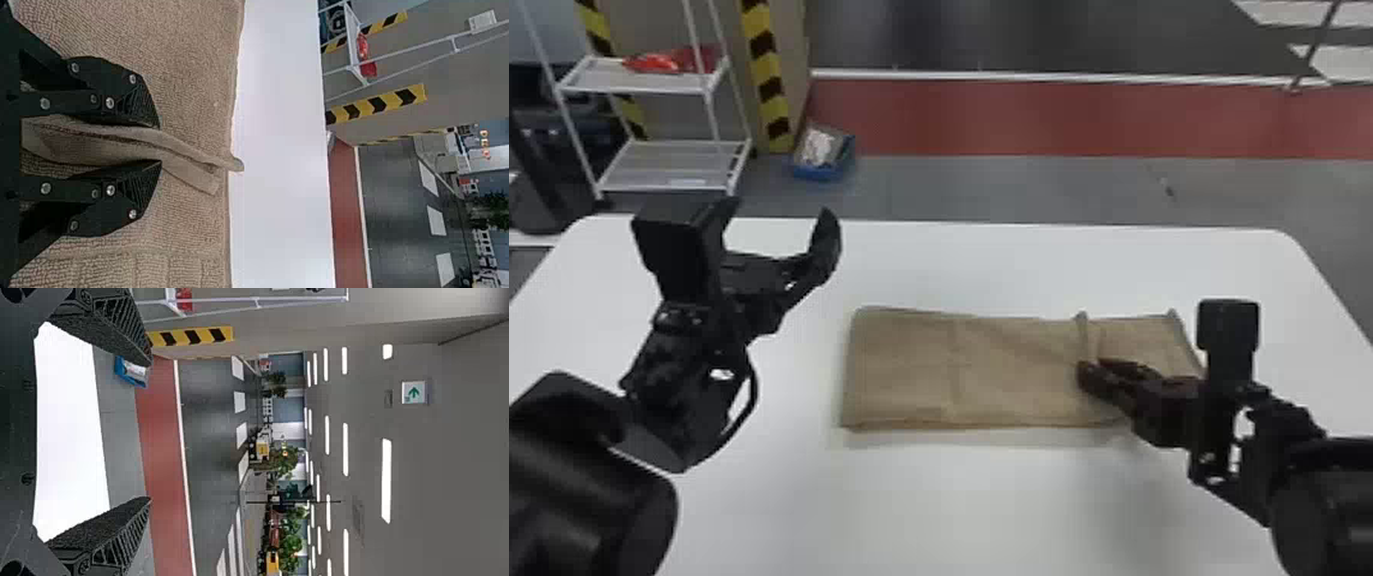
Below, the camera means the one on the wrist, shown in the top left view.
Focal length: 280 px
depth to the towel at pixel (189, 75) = 0.8 ft.
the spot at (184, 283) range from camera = 0.7 ft.
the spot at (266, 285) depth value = 0.9 ft.
